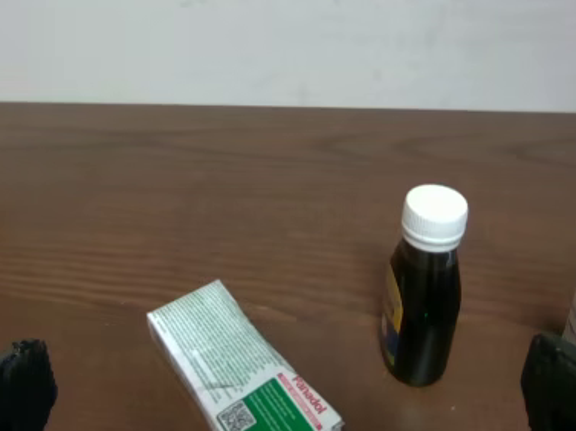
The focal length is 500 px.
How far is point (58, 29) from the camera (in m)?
0.598
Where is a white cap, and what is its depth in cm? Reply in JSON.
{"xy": [436, 207], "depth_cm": 23.1}
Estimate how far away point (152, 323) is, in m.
0.287
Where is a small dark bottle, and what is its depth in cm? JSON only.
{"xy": [422, 289], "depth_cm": 24.4}
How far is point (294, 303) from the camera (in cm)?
33.3
